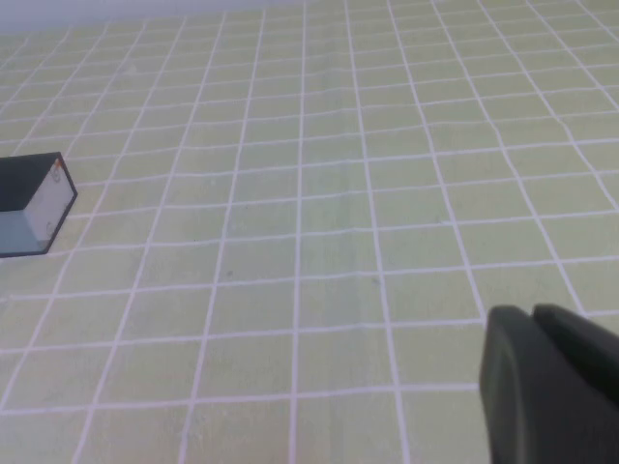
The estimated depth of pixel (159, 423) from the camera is 10.9 inches.
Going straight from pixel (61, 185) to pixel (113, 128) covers 4.5 inches.
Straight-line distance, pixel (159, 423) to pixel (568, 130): 13.7 inches.
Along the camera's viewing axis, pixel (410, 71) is 21.3 inches out.
